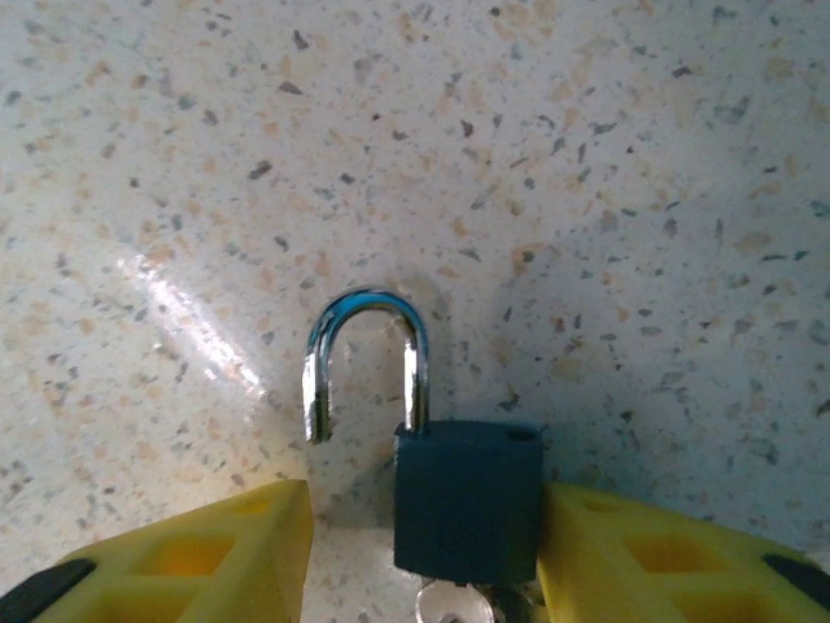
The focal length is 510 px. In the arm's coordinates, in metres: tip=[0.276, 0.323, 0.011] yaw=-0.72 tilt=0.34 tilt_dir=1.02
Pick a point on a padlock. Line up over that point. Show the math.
Padlock: at (468, 476)
Spot straight below the gripper: (424, 505)
Offset right in the picture ≈ 0.008 m
Offset up in the picture ≈ 0.010 m
Picture right, in the arm's axes = (cos(yaw), sin(yaw)) = (cos(-0.72), sin(-0.72)) = (0.752, -0.659)
Picture up, in the arm's axes = (-sin(yaw), cos(yaw)) = (0.659, 0.752)
Move = offset right * picture right + offset up * picture up = 0.008 * (0.752, -0.659) + 0.010 * (0.659, 0.752) = (0.013, 0.002) m
New position = tip + move = (0.276, 0.323) + (0.013, 0.002) = (0.289, 0.325) m
Length of the move = sqrt(0.013^2 + 0.002^2) = 0.013 m
Lined up before the move (within 0.02 m)? 0.013 < 0.02, so yes
